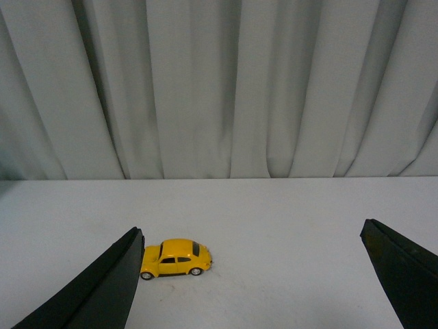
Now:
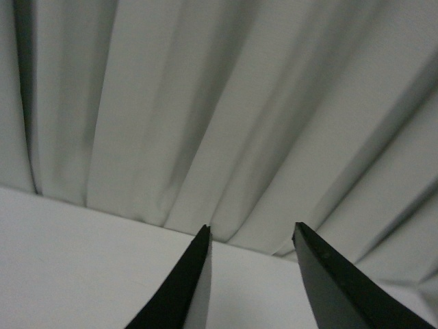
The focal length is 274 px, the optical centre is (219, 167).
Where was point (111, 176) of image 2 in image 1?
[176, 140]
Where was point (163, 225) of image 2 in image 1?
[229, 176]
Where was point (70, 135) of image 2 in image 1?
[138, 116]
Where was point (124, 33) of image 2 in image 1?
[156, 14]
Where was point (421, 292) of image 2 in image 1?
out of view
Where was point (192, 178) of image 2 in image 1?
[239, 117]
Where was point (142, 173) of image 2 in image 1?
[198, 128]
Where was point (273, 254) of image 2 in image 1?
[334, 176]
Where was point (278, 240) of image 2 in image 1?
[332, 156]
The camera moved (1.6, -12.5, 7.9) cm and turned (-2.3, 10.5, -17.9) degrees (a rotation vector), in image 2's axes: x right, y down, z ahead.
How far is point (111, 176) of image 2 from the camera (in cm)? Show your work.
Match in image 1: (176, 140)
Lens distortion: small
With the camera's turn undone = (176, 140) rotated by (2.3, -10.5, 17.9) degrees = (136, 107)
Parallax in y = 107 - 176 = -69 px
Pixels from centre = 107 - 167 = -60 px
Depth = (focal length * move down - pixels from centre * move ahead) / parallax = (274 * (-12.5) - (-60) * 7.9) / (-69) = (-3425 - (-474)) / (-69) = -2951 / (-69) = 42.8 cm
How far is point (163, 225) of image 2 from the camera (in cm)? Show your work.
Match in image 1: (229, 176)
Lens distortion: small
With the camera's turn undone = (229, 176) rotated by (2.3, -10.5, 17.9) degrees = (178, 160)
Parallax in y = 160 - 225 = -65 px
Pixels from centre = 160 - 167 = -7 px
Depth = (focal length * move down - pixels from centre * move ahead) / parallax = (274 * (-12.5) - (-7) * 7.9) / (-65) = (-3425 - (-55.3)) / (-65) = -3369.7 / (-65) = 51.8 cm
